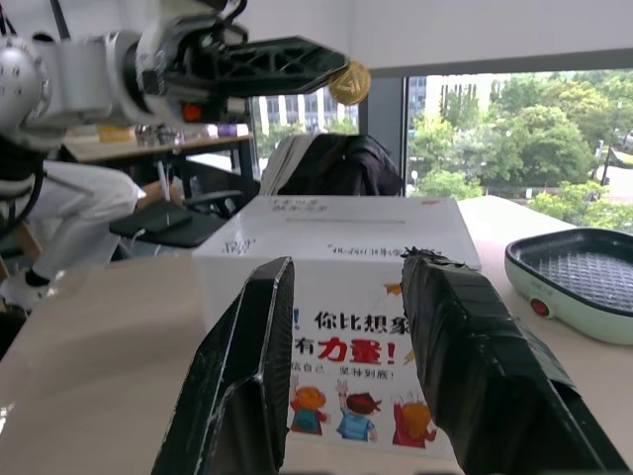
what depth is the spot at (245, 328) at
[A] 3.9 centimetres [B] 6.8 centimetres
B

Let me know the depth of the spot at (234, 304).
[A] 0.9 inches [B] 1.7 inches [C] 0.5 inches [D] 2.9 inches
D

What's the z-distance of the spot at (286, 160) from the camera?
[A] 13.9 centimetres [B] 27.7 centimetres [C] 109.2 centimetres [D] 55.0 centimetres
C

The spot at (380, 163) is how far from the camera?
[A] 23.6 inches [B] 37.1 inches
B

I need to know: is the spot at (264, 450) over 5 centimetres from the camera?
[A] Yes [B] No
A

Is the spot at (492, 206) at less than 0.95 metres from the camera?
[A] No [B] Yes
B

